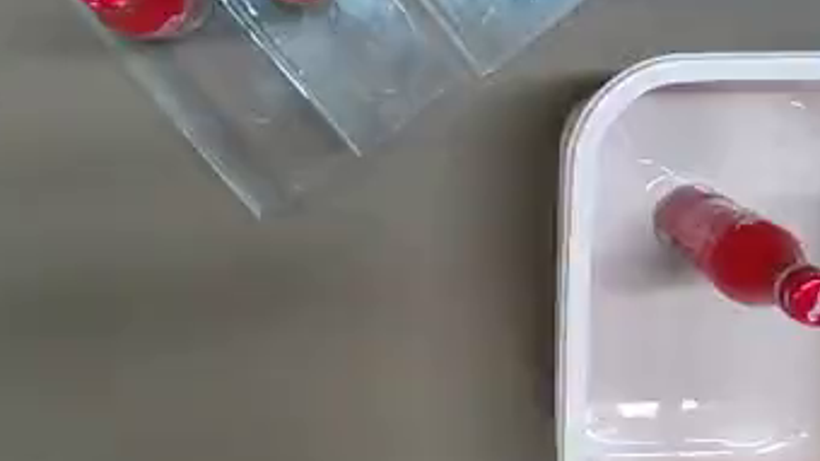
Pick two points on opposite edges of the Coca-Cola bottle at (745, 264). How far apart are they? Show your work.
Physical span ≈ 4.7 cm
Opposite edges: (729, 295), (768, 223)
Span in pixels = sqrt((768 - 729)^2 + (295 - 223)^2) = 82 px
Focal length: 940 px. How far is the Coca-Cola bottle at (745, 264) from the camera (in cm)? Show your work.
Depth = focal length * physical span / span in pixels = 940 * 4.7 / 82 = 53.9 cm
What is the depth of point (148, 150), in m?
0.63
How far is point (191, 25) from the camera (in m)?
0.58
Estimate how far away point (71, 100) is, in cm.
62.0
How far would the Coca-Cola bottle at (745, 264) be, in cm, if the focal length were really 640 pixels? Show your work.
Depth = focal length * physical span / span in pixels = 640 * 4.7 / 82 = 36.7 cm
